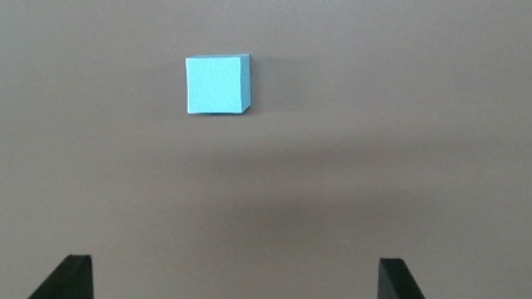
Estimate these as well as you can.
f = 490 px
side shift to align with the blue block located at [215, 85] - left by 0.044 m
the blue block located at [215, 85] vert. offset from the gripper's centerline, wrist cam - up by 0.031 m
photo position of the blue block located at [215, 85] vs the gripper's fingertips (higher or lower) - higher
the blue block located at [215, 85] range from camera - 0.504 m
